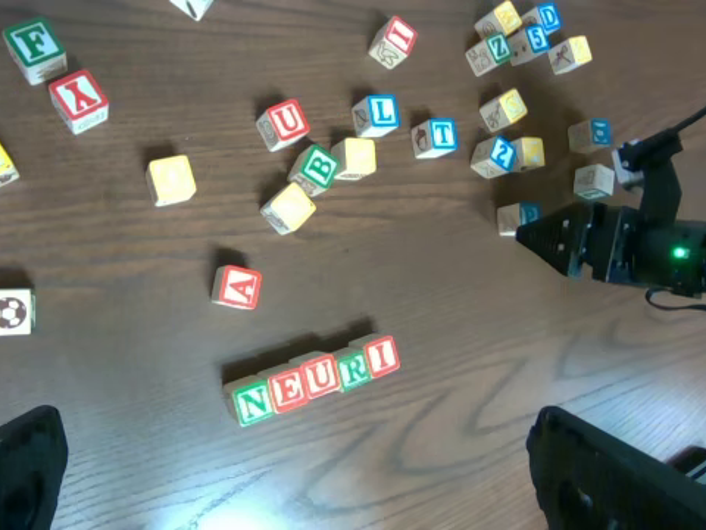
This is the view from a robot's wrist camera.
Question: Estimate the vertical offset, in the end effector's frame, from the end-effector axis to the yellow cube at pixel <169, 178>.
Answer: Down by 2.9 cm.

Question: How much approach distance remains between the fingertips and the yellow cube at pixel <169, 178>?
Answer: About 28.5 cm.

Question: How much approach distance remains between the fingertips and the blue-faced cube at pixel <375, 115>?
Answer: About 38.1 cm.

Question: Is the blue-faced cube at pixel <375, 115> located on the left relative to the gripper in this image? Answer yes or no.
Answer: no

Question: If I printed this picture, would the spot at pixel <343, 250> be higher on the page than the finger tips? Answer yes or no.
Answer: Yes.

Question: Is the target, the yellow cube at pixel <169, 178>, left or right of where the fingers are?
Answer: Left!

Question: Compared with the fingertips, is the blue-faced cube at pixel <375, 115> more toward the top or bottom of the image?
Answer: Top.

